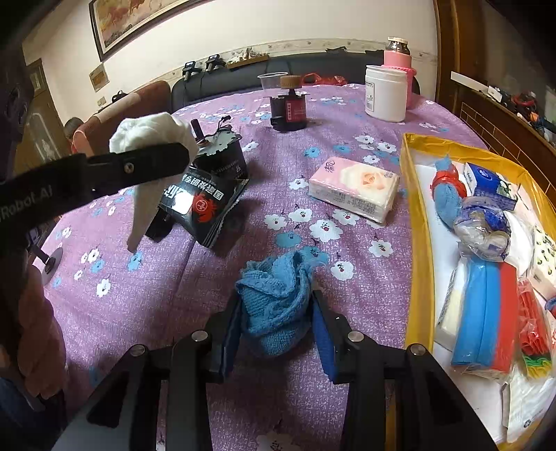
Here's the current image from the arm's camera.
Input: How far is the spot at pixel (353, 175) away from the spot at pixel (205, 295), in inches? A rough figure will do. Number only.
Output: 6
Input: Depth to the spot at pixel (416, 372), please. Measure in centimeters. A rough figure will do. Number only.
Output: 5
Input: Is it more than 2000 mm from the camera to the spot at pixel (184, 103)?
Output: Nope
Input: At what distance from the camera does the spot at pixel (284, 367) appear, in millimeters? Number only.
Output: 114
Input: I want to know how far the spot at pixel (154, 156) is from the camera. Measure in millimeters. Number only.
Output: 90
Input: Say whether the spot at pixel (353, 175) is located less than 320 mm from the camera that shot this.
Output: Yep
